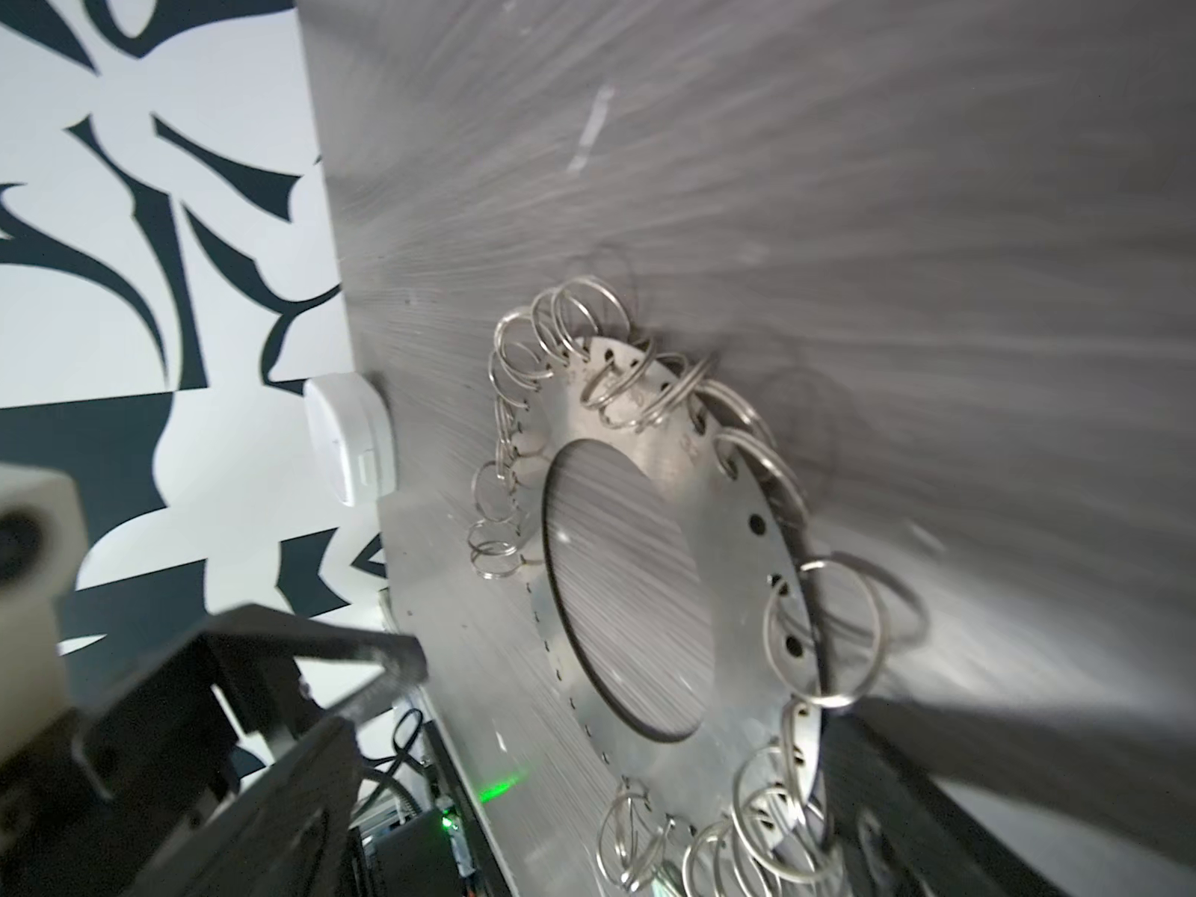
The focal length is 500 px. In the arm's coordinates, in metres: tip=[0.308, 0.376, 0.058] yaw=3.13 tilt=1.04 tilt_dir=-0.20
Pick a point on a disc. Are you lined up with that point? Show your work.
Disc: at (609, 744)
Spot straight below the gripper: (741, 659)
Offset right in the picture ~ -0.050 m
Offset up in the picture ~ -0.065 m
Picture right, in the arm's axes = (cos(yaw), sin(yaw)) = (cos(3.13), sin(3.13)) = (-1.000, 0.012)
Picture up, in the arm's axes = (-sin(yaw), cos(yaw)) = (-0.012, -1.000)
Move = offset right * picture right + offset up * picture up = -0.050 * (-1.000, 0.012) + (-0.065) * (-0.012, -1.000) = (0.051, 0.064) m
Goal = tip + move = (0.308, 0.376) + (0.051, 0.064) = (0.359, 0.440) m
Distance to move = sqrt(0.051**2 + 0.064**2) = 0.082 m
Lined up (within 0.02 m)? 0.082 >= 0.02, so no
